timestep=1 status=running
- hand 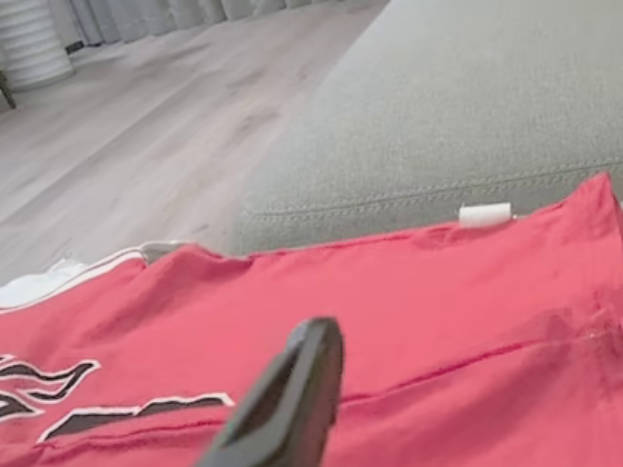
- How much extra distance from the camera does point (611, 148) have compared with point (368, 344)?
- ~8.6 inches
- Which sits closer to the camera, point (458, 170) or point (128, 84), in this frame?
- point (458, 170)
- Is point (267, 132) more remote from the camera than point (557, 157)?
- yes
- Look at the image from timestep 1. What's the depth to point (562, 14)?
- ~30.2 inches
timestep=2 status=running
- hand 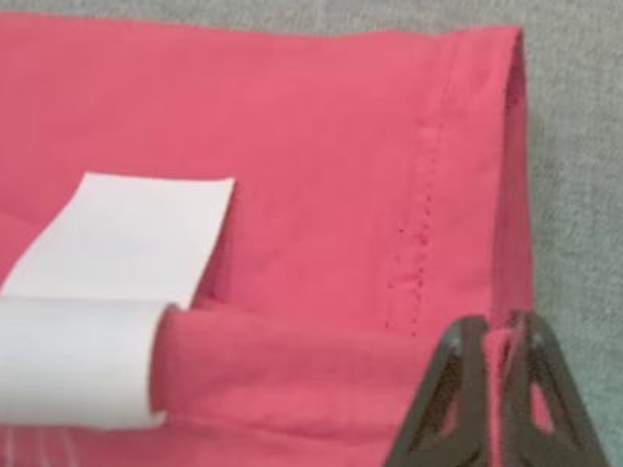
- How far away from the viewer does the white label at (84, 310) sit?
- ~4.1 inches
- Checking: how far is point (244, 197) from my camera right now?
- ~5.5 inches
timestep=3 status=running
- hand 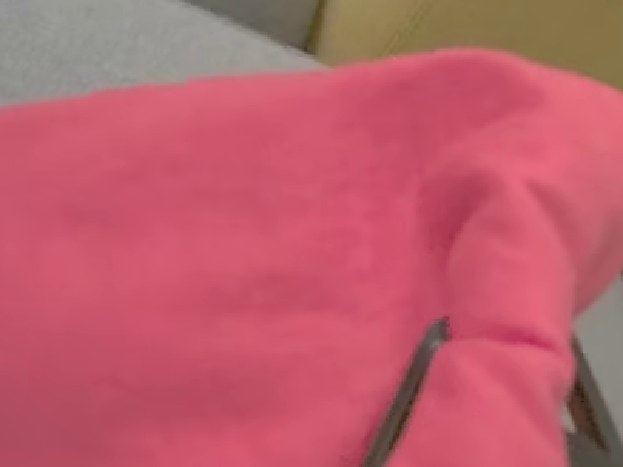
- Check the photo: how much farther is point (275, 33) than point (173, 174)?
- ~14.1 inches
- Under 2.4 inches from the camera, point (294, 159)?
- no
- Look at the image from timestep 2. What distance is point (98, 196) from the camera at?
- ~5.7 inches
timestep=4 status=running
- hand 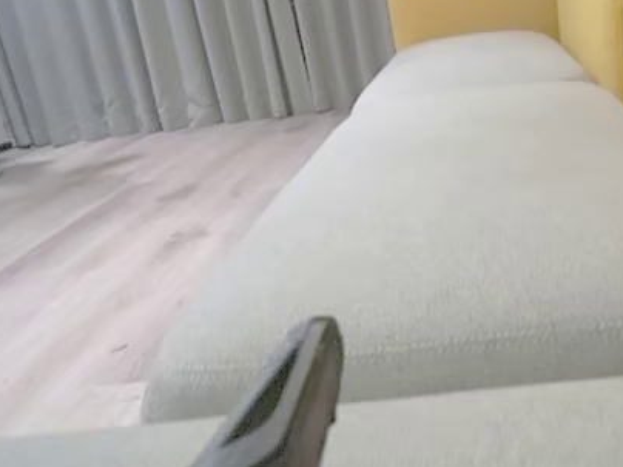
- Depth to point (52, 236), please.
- ~96.8 inches
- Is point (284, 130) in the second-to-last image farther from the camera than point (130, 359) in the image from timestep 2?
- yes
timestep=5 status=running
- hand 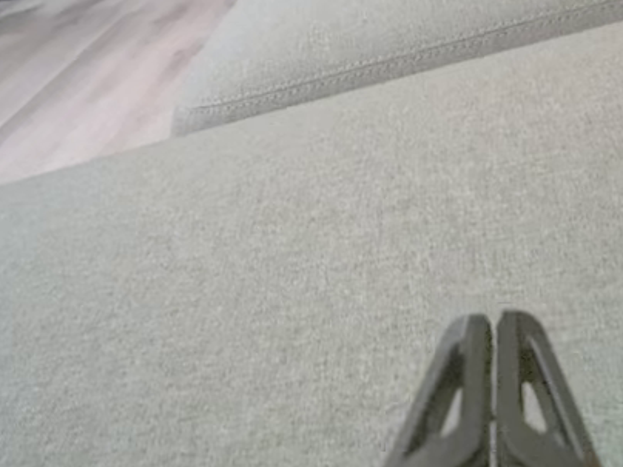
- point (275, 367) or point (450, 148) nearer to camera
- point (275, 367)
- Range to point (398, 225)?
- ~10.5 inches
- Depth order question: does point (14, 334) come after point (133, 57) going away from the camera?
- no
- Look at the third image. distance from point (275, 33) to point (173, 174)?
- ~14.8 inches
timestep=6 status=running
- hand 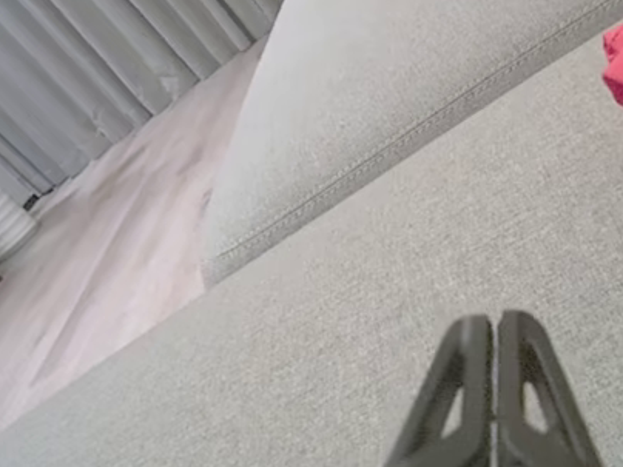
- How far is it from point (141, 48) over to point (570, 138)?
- ~148.9 inches
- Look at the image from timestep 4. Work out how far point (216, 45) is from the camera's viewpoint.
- ~150.7 inches
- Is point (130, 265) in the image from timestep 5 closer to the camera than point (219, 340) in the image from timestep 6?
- yes
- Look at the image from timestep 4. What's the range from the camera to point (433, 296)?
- ~24.1 inches
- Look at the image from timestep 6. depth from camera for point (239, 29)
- ~150.0 inches
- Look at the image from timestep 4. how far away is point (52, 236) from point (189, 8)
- ~67.7 inches
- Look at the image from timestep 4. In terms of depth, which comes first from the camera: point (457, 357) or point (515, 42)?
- point (457, 357)
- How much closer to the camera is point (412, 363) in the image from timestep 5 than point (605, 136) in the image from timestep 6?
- 2.9 inches
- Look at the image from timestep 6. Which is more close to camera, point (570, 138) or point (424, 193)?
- point (570, 138)
